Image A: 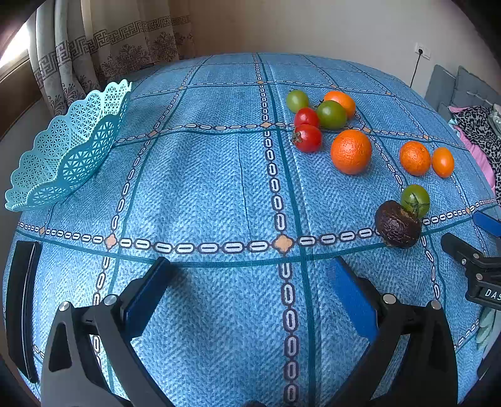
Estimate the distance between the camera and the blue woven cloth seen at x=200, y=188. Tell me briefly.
Maybe 0.145 m.
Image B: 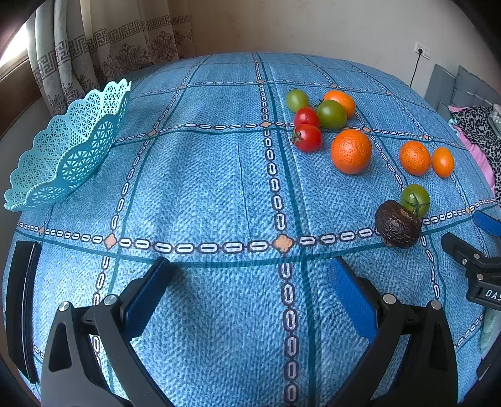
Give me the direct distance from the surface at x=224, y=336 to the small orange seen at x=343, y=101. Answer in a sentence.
I get 0.245 m.
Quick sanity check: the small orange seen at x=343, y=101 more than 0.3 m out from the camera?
no
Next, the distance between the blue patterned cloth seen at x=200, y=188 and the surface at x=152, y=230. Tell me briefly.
About 0.048 m.
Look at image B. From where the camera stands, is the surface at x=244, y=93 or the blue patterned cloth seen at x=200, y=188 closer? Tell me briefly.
the blue patterned cloth seen at x=200, y=188
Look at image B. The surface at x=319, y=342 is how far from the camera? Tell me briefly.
0.084 m from the camera.
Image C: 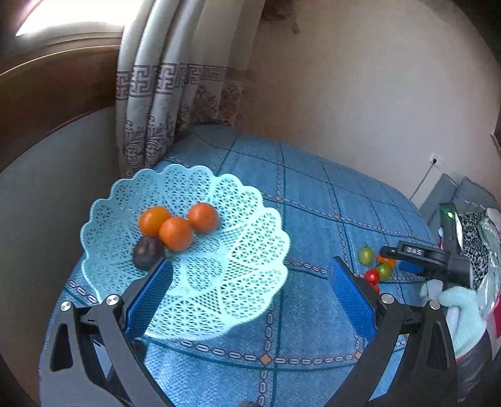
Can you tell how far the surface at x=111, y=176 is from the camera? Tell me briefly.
Roughly 0.307 m from the viewpoint.
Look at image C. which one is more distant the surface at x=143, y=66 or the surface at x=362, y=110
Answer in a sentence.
That's the surface at x=362, y=110.
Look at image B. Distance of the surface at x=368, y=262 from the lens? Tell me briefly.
0.108 m.
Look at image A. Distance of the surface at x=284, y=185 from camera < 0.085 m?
no
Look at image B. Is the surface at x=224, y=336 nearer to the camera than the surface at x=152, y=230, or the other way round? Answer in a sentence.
The surface at x=224, y=336 is nearer.
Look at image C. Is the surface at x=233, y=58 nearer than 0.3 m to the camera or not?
no
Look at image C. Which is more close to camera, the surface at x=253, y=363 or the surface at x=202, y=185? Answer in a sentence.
It's the surface at x=253, y=363.
